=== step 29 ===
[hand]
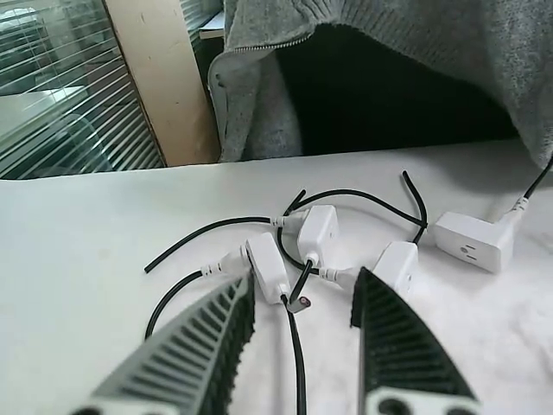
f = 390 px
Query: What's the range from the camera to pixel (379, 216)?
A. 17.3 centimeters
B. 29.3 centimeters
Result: B
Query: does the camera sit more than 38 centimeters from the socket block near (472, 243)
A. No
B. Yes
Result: A
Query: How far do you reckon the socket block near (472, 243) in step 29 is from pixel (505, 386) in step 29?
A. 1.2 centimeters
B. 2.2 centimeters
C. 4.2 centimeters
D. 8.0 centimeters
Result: D
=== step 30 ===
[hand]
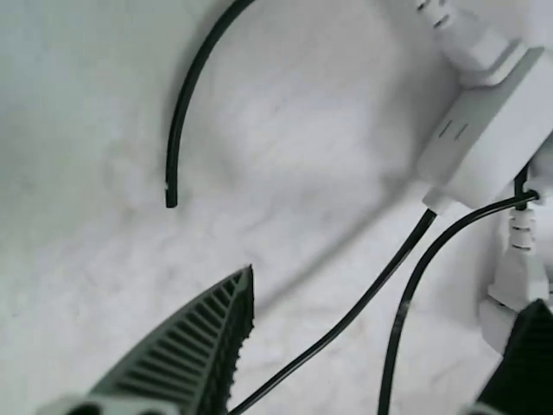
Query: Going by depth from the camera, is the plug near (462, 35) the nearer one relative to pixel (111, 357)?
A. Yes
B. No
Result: A
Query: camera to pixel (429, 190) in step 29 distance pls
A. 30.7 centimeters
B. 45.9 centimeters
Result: A
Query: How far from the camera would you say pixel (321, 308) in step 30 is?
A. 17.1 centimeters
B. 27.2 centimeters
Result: A
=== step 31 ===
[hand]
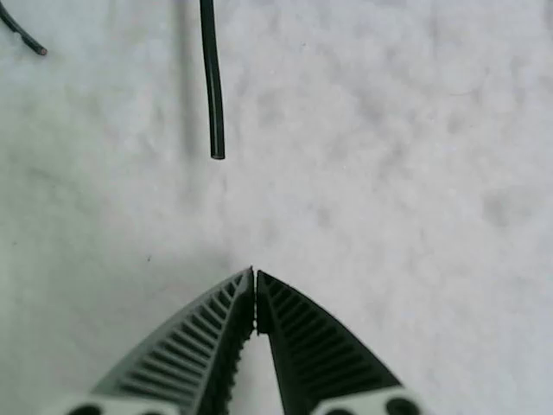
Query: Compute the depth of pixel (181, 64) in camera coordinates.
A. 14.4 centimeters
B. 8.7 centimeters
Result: A
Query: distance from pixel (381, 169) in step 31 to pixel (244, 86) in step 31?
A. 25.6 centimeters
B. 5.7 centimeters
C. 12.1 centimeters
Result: B
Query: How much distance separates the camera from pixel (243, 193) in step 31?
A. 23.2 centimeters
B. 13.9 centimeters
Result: B
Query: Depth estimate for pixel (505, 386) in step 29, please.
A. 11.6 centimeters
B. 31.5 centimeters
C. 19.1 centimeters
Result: C
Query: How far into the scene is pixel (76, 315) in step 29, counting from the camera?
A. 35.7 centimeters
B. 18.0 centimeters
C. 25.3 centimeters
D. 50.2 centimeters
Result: C
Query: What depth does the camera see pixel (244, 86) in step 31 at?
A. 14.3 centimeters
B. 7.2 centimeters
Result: A
